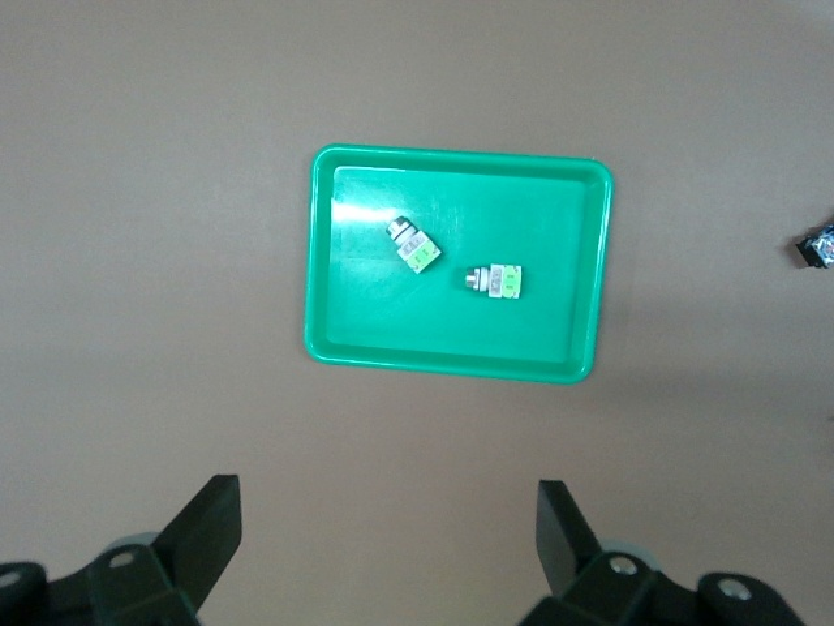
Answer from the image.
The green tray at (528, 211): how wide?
0.334 m
